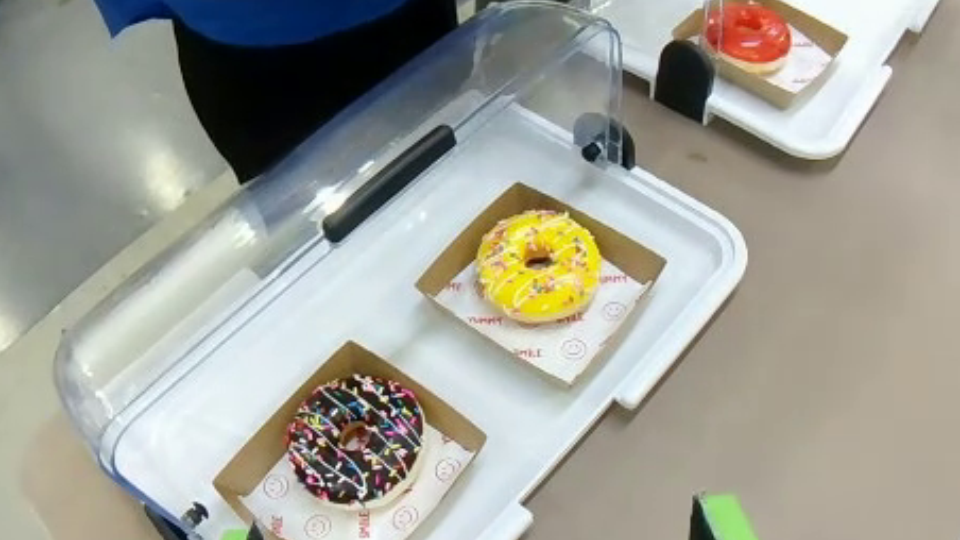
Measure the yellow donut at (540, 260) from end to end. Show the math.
Real span ≈ 9.0 cm
Opposite edges: (478, 266), (600, 266)
Span in the image = 600 − 478 = 122 px
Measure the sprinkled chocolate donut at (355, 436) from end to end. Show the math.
Real span ≈ 9.0 cm
Opposite edges: (337, 505), (369, 377)
Span in the image = √((369 − 337)² + (505 − 377)²) = 132 px
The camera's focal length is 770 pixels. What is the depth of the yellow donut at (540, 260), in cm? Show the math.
Distance from the camera = focal length × real span ÷ span in the image = 770 × 9.0 ÷ 122 = 56.8 cm
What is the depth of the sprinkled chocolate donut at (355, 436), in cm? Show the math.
Distance from the camera = focal length × real span ÷ span in the image = 770 × 9.0 ÷ 132 = 52.5 cm
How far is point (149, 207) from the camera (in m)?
1.977
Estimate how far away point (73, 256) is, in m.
1.911
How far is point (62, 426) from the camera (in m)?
0.571
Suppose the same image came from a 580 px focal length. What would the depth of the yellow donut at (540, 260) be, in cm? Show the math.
Distance from the camera = focal length × real span ÷ span in the image = 580 × 9.0 ÷ 122 = 42.8 cm
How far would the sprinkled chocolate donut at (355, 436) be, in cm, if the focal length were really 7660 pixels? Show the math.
Distance from the camera = focal length × real span ÷ span in the image = 7660 × 9.0 ÷ 132 = 522.3 cm
